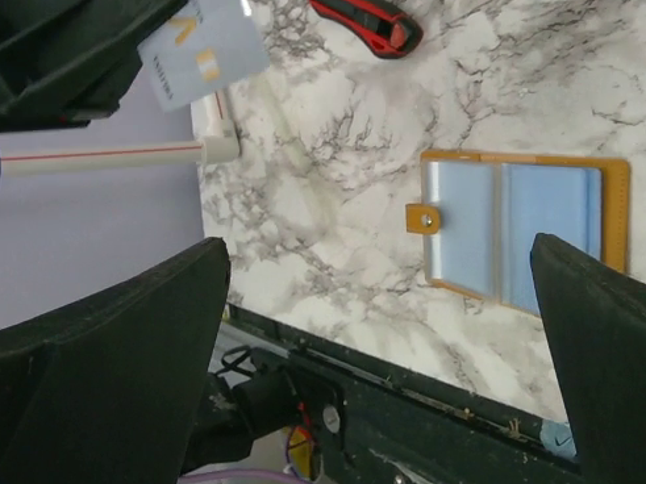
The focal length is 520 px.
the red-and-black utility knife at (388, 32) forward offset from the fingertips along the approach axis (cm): 26
